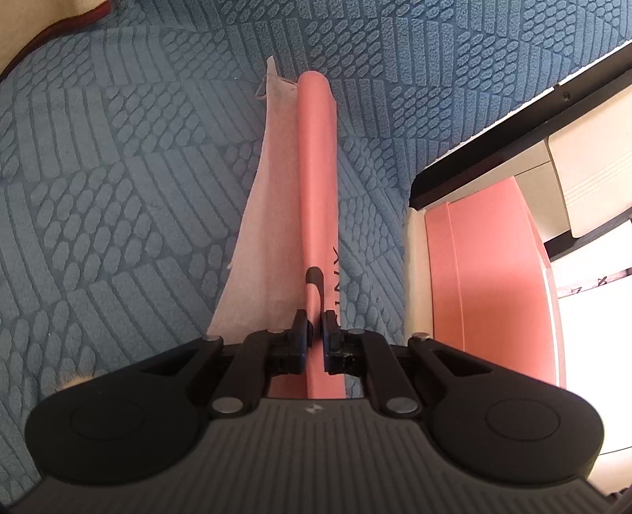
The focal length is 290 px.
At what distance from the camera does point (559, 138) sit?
8.86 inches

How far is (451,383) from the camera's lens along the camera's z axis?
0.062m

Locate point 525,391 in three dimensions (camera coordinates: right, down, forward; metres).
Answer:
(0.050, 0.033, 0.052)

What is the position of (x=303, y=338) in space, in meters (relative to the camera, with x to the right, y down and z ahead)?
(-0.005, 0.034, 0.111)

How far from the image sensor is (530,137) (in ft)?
0.828

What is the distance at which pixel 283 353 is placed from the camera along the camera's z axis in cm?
9.9

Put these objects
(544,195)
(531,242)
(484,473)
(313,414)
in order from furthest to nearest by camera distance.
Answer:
(544,195) → (531,242) → (313,414) → (484,473)

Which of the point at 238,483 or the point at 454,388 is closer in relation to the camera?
the point at 238,483

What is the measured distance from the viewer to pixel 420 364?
7.9 centimetres

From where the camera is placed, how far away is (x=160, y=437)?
0.043 meters

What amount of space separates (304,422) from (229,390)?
0.022 meters

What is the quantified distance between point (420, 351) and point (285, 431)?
2.06 inches

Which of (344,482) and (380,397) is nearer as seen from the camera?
(344,482)

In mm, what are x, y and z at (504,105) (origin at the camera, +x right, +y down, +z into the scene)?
(182, -142, 218)

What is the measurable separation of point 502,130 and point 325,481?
361 millimetres

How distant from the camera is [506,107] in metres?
0.218

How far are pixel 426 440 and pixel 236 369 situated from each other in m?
0.052

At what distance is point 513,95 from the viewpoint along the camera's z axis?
8.14 inches

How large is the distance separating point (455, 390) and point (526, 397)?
1.9cm

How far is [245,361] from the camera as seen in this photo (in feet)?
0.259

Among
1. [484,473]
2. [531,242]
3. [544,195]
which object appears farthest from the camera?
[544,195]

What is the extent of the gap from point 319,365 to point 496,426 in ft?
0.333
